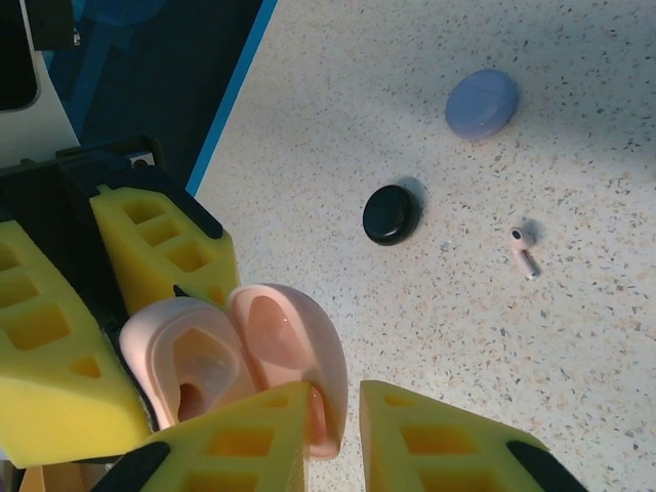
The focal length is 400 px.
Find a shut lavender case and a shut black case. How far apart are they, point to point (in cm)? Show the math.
Shut lavender case: at (482, 103), depth ~ 27.2 cm
Shut black case: at (391, 214), depth ~ 31.0 cm
Offset in the image plane ~ 9.2 cm
Depth offset = 31.0 - 27.2 = 3.8 cm
Straight-line distance = sqrt(offset in the image plane**2 + depth offset**2) = sqrt(9.2**2 + 3.8**2) = 10.0 cm
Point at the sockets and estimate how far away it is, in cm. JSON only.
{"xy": [190, 384], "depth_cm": 8.6}
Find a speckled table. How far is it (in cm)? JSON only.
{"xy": [492, 349], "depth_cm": 25.1}
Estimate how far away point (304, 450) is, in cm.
7.9
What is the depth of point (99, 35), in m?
0.554
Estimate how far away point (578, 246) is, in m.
0.228
